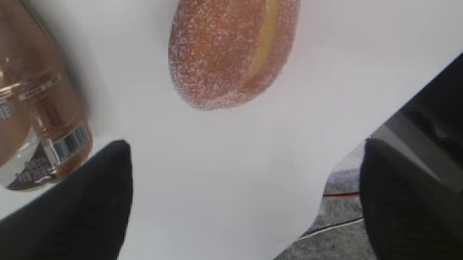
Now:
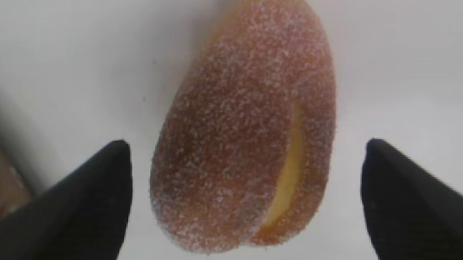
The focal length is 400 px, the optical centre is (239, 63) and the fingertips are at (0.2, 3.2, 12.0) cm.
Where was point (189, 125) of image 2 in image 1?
out of view
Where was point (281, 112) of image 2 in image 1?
out of view
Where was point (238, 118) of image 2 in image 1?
out of view
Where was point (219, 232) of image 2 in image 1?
[218, 68]
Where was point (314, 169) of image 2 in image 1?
[284, 23]
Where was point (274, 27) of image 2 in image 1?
out of view
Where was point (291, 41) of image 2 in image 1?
out of view
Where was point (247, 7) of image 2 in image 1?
out of view
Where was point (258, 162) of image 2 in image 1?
[247, 11]
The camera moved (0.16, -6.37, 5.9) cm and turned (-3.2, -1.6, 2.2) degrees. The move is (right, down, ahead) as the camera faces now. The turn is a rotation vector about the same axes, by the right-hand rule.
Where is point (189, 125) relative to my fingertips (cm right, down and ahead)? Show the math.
Match in image 1: out of view, so can't triangulate
Depth by eye ~ 12.2 cm
Right of the camera = (x - centre x) * depth / focal length = (189 - 239) * 12.2 / 400 = -1.5 cm
Down from the camera = (y - centre y) * depth / focal length = (125 - 63) * 12.2 / 400 = 1.9 cm
From the fingertips = (right, down, depth) - fingertips = (-1.5, 1.9, 12.2) - (0.2, 3.2, 12.0) = (-1.7, -1.3, 0.2) cm
Is that point where the fingertips would close? maybe
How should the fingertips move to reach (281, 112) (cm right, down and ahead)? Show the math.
Match in image 1: out of view, so can't triangulate
Depth by eye ~ 12.1 cm
Right of the camera = (x - centre x) * depth / focal length = (281 - 239) * 12.1 / 400 = 1.3 cm
Down from the camera = (y - centre y) * depth / focal length = (112 - 63) * 12.1 / 400 = 1.5 cm
From the fingertips = (right, down, depth) - fingertips = (1.3, 1.5, 12.1) - (0.2, 3.2, 12.0) = (1.1, -1.7, 0.1) cm
Is that point where the fingertips would close? maybe
